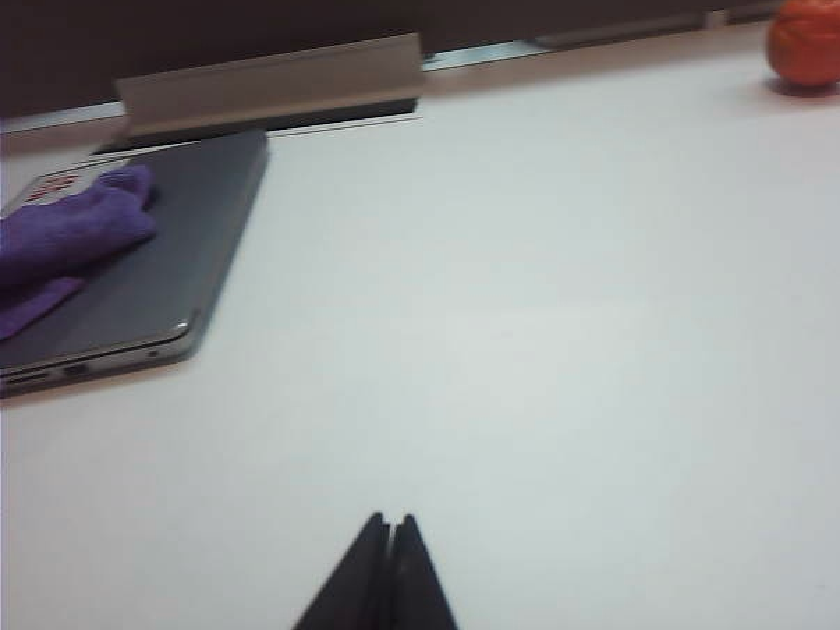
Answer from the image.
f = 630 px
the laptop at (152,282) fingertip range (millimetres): 356
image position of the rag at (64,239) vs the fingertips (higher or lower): higher
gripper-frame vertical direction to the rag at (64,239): down
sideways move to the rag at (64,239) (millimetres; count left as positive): 249
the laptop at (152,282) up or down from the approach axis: down
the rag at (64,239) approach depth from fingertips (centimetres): 30.2
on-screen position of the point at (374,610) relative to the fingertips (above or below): below
